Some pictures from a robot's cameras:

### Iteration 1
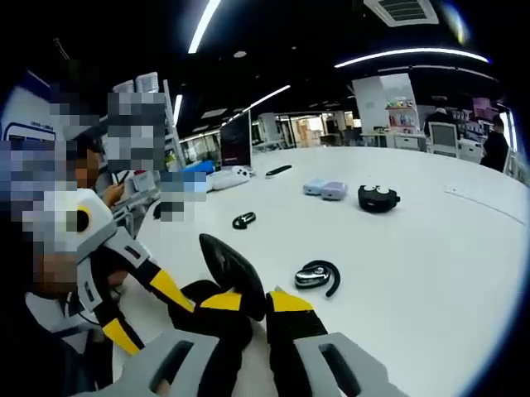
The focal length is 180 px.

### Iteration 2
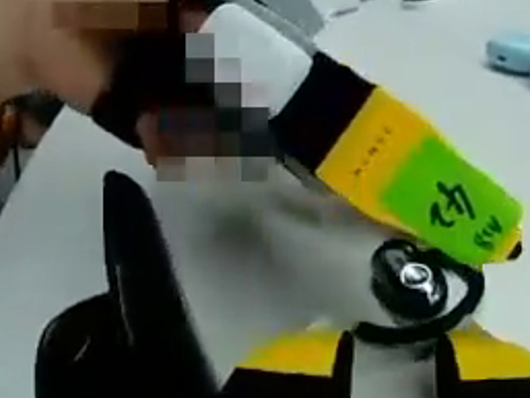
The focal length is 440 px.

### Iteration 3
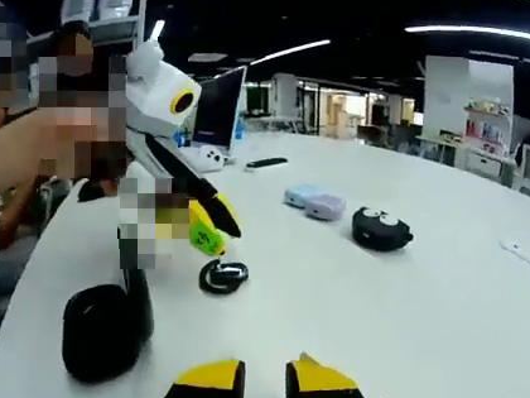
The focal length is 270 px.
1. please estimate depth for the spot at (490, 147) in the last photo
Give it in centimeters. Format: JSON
{"estimate_cm": 243.1}
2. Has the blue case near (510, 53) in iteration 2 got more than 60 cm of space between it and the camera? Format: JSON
{"estimate": false}
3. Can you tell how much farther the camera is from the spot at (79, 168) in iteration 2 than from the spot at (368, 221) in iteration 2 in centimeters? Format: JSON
{"estimate_cm": 13.2}
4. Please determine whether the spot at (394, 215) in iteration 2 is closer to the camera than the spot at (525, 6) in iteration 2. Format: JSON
{"estimate": true}
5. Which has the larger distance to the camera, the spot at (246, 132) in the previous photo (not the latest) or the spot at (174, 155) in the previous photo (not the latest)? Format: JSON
{"estimate": "spot at (174, 155) in the previous photo (not the latest)"}
